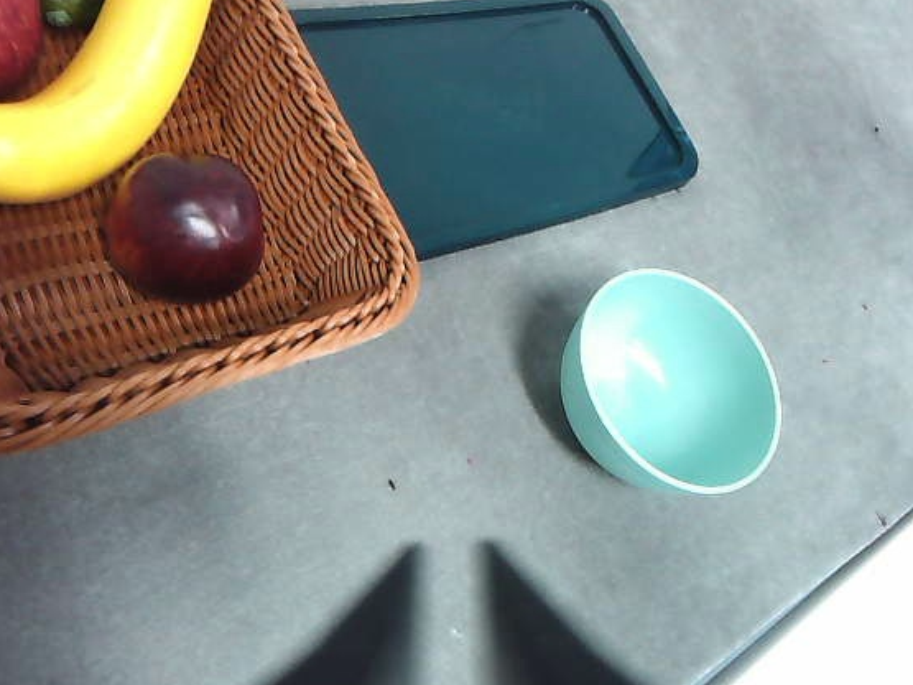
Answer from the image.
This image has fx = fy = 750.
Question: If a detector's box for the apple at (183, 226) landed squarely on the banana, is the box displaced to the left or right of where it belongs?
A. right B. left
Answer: B.

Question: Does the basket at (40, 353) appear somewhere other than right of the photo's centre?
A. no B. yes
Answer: B.

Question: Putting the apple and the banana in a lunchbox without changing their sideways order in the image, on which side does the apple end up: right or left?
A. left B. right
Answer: B.

